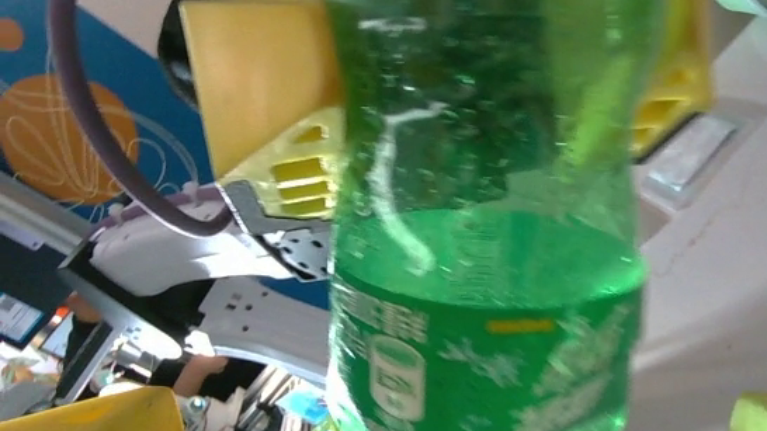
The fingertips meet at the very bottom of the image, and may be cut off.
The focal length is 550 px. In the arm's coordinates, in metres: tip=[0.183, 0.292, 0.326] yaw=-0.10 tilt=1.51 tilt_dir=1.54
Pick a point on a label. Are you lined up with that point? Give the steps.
Label: pixel (460, 390)
Spot straight below the gripper: (454, 416)
Error right in the image ~ 0.007 m
Error up in the image ~ -0.001 m
Image right, in the arm's axes = (cos(yaw), sin(yaw)) = (cos(-0.10), sin(-0.10)) = (0.995, -0.100)
Image up, in the arm's axes = (-sin(yaw), cos(yaw)) = (0.100, 0.995)
Move = error right * image right + error up * image up = 0.007 * (0.995, -0.100) + (-0.001) * (0.100, 0.995) = (0.007, -0.002) m
Goal = tip + move = (0.183, 0.292) + (0.007, -0.002) = (0.190, 0.290) m
Distance to move = sqrt(0.007**2 + (-0.002)**2) = 0.007 m
Lined up (within 0.02 m)? 0.007 < 0.02, so yes
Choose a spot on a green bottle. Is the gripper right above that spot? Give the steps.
Green bottle: pixel (495, 7)
Spot straight below the gripper: (454, 416)
Error right in the image ~ 0.050 m
Error up in the image ~ 0.023 m
Image right, in the arm's axes = (cos(yaw), sin(yaw)) = (cos(-0.10), sin(-0.10)) = (0.995, -0.100)
Image up, in the arm's axes = (-sin(yaw), cos(yaw)) = (0.100, 0.995)
Move = error right * image right + error up * image up = 0.050 * (0.995, -0.100) + 0.023 * (0.100, 0.995) = (0.052, 0.018) m
Goal = tip + move = (0.183, 0.292) + (0.052, 0.018) = (0.235, 0.310) m
Distance to move = sqrt(0.052**2 + 0.018**2) = 0.055 m
Lined up (within 0.02 m)? 0.055 >= 0.02, so no
